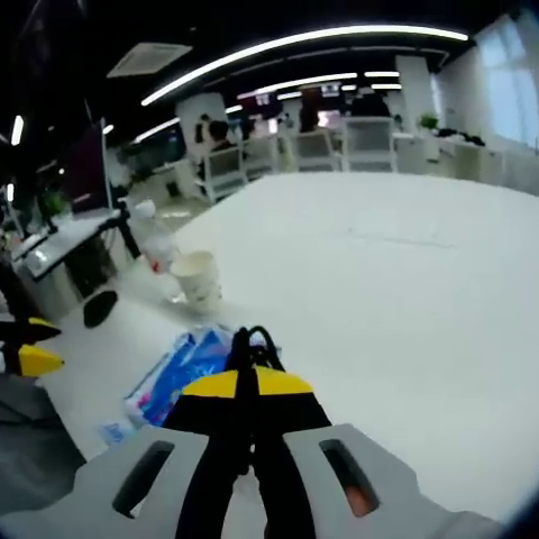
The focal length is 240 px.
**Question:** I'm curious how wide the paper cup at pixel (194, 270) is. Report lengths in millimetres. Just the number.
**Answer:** 56

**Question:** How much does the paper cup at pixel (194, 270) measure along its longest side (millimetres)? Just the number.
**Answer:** 92

